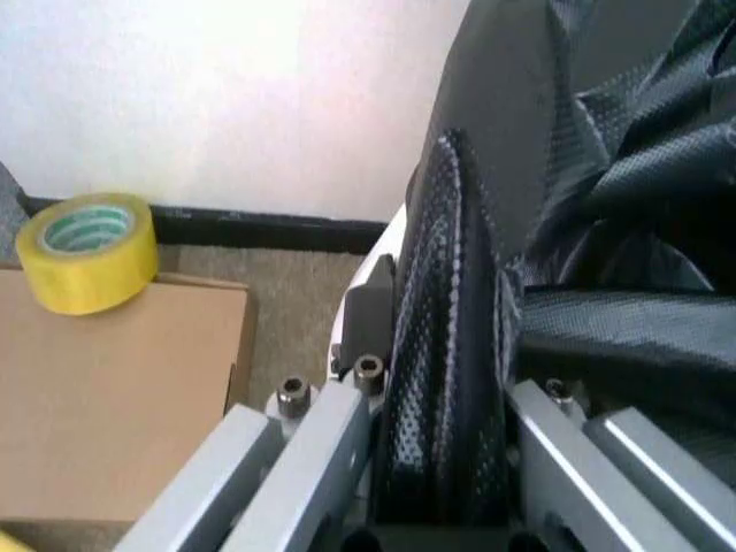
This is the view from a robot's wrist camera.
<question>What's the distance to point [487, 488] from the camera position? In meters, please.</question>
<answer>~0.079 meters</answer>
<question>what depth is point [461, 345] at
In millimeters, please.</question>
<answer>~79 millimeters</answer>
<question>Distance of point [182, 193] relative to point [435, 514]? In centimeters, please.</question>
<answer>~43.0 centimeters</answer>
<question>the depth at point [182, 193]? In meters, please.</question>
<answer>~0.428 meters</answer>
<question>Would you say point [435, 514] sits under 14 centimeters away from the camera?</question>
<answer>Yes</answer>
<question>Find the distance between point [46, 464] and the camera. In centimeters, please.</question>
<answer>~31.3 centimeters</answer>
